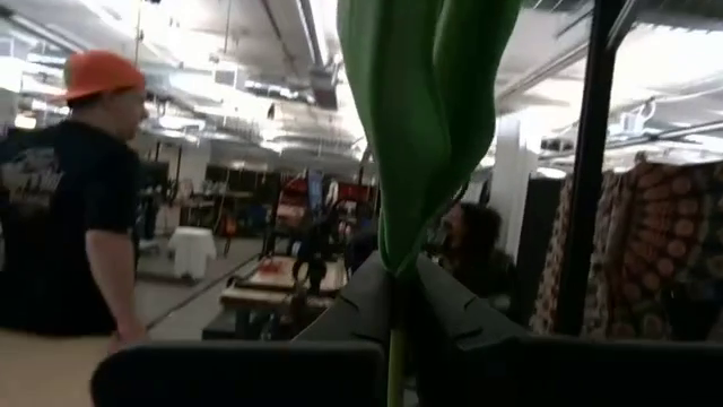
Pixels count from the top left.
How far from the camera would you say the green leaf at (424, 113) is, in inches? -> 3.0
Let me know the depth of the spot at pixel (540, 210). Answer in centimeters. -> 361.0
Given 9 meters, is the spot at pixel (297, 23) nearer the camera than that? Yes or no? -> yes
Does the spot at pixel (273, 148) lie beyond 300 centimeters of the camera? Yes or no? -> yes
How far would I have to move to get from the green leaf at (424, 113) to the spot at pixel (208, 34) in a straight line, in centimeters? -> 499.2
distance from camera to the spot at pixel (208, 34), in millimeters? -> 4265
